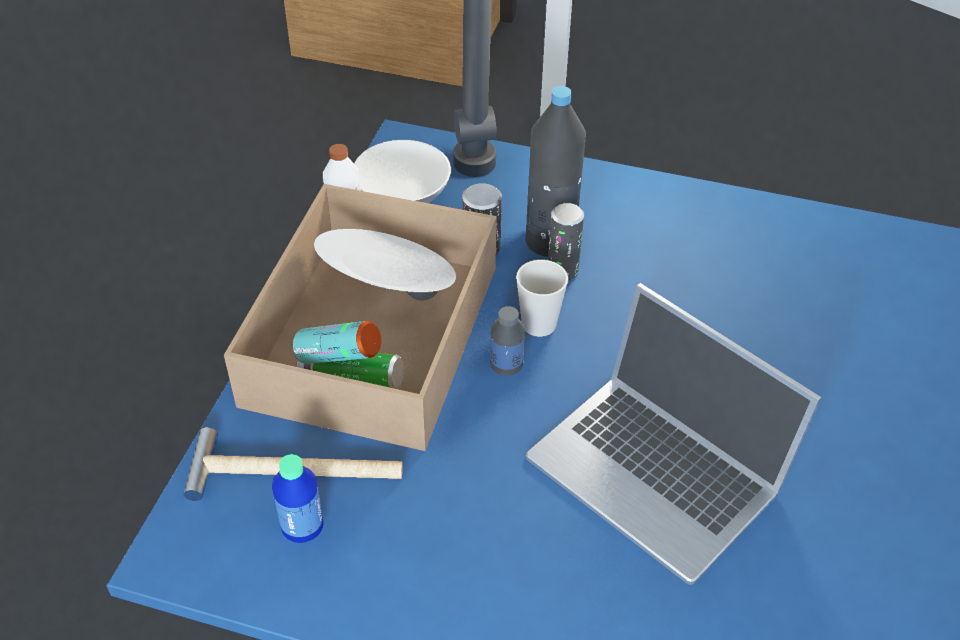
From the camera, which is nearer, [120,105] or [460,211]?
[460,211]

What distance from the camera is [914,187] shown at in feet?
10.011

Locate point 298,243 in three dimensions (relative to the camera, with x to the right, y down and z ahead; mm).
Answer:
(-291, -123, 1776)

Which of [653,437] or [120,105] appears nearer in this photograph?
[653,437]

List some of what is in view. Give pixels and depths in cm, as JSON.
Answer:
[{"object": "plate", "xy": [385, 260], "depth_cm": 178.4}, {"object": "cup", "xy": [540, 306], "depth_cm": 172.2}]

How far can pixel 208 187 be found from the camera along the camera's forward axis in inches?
119.09

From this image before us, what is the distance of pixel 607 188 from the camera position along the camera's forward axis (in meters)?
2.042

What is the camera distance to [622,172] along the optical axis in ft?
6.806

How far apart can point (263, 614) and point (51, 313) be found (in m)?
1.518

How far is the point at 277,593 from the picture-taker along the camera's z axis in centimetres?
146.4

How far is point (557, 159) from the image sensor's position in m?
1.759

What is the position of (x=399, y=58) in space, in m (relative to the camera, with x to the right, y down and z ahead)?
(-0.244, -0.792, 3.349)

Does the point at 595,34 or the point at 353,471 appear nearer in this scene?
the point at 353,471

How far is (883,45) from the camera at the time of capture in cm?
353.7

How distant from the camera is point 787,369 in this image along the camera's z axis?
5.714 ft

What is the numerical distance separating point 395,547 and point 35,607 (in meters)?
1.015

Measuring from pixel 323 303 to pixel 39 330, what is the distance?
3.774 ft

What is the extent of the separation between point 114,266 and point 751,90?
1922 millimetres
